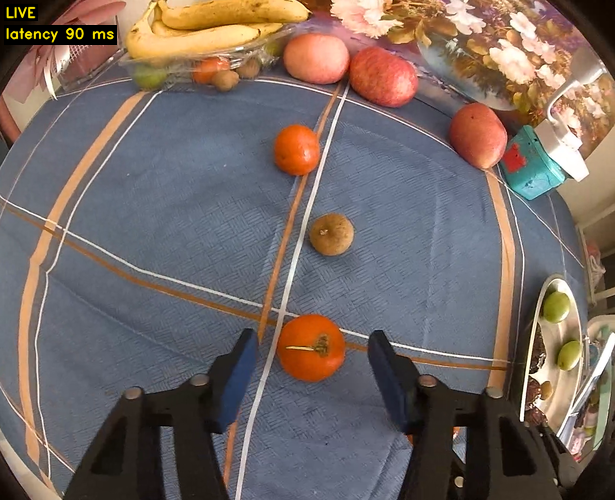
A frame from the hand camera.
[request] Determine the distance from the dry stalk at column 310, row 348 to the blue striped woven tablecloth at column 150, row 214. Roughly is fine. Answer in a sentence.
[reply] My estimate is 0.14 m.
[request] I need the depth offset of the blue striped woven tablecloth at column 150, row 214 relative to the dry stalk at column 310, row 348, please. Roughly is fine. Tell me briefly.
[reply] Roughly 0.04 m farther from the camera.
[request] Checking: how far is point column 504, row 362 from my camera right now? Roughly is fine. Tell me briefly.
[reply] Depth: 0.15 m.
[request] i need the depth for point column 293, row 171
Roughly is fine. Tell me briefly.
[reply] 0.16 m or so.
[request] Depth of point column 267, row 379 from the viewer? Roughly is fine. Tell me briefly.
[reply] About 0.12 m from the camera.
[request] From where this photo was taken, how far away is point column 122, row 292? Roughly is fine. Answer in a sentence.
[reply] Its depth is about 0.12 m.
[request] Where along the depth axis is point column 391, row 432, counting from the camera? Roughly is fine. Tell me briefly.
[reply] 0.12 m.
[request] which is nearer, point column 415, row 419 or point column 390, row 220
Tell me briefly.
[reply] Point column 415, row 419, by the look of it.
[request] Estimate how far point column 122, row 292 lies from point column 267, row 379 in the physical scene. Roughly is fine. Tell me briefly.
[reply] 0.11 m
